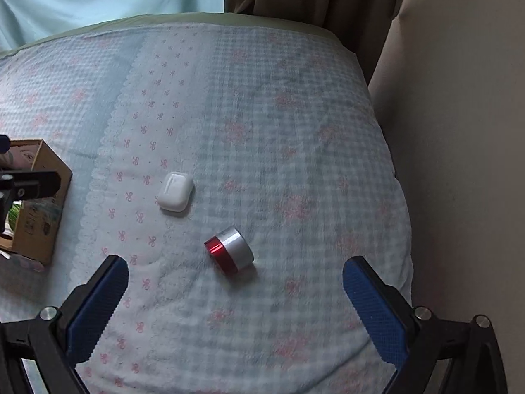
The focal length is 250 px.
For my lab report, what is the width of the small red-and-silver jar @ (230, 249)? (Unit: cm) 4.3cm.
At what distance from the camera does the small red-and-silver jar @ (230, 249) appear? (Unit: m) 0.286m.
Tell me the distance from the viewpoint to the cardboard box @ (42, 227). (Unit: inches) 11.5in.
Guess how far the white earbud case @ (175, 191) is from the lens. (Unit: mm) 350mm.
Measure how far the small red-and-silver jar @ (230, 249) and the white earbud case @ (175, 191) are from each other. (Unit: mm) 121mm.
